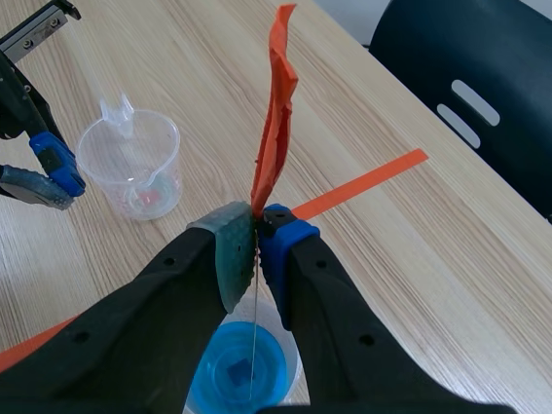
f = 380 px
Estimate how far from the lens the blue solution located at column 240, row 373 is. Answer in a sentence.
The distance between the lens and the blue solution located at column 240, row 373 is 31.5 cm.
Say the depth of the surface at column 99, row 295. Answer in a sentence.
The camera sees the surface at column 99, row 295 at a depth of 37.3 cm.
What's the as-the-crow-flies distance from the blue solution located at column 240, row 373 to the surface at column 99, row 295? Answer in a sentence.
The straight-line distance between the blue solution located at column 240, row 373 and the surface at column 99, row 295 is 16.1 cm.
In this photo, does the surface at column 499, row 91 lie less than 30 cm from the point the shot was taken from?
nope
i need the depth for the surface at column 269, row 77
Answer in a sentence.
From where the picture was taken, the surface at column 269, row 77 is about 55.0 cm away.
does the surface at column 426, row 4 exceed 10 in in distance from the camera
yep
